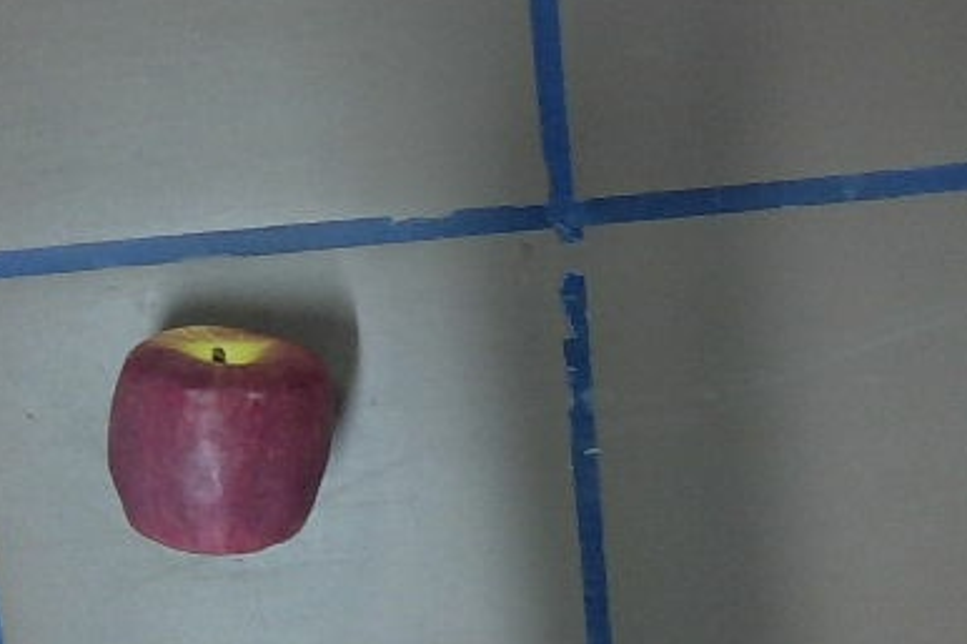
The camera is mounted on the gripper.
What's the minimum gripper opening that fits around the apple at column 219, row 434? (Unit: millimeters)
I'd say 74 millimetres.

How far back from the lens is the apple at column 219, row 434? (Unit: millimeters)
390 millimetres or so.

